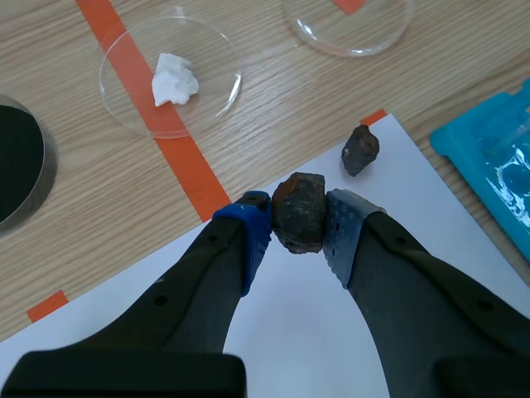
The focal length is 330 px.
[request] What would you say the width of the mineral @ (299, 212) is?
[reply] 2.0 cm
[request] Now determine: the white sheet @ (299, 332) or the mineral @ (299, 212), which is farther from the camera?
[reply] the white sheet
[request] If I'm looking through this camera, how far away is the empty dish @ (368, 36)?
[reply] 22.4 cm
